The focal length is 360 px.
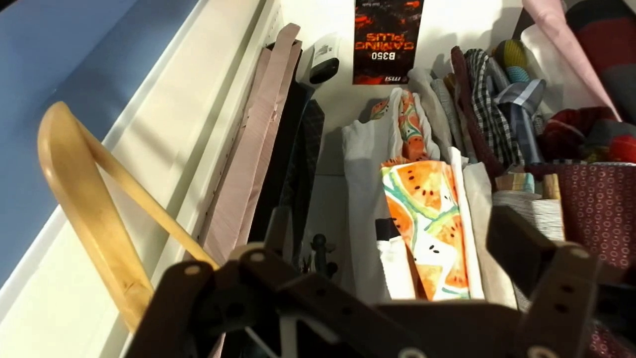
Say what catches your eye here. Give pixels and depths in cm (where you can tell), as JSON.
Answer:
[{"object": "wooden hanger", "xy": [84, 198]}, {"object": "watermelon-print shirt", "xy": [428, 214], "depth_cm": 40.8}]

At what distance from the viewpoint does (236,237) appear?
37.0 centimetres

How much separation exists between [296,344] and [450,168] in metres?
0.403

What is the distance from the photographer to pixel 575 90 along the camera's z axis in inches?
21.73

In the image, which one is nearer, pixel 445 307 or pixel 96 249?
pixel 445 307

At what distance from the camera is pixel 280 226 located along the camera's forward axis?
0.138 meters

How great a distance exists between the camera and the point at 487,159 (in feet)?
1.815

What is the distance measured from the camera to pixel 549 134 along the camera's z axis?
52.9 centimetres

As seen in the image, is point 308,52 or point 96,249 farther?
point 308,52

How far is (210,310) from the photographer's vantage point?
10.9cm

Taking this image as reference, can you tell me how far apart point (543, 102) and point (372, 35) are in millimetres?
366

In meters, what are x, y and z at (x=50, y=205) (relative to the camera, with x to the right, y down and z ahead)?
(-0.192, 0.016, 0.260)

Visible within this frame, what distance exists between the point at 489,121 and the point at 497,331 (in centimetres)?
57.2

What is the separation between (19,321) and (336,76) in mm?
770

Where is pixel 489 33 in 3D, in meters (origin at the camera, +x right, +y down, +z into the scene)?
(0.352, -0.309, 0.760)

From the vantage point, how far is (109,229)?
0.199m

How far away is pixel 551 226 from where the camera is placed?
1.121 feet
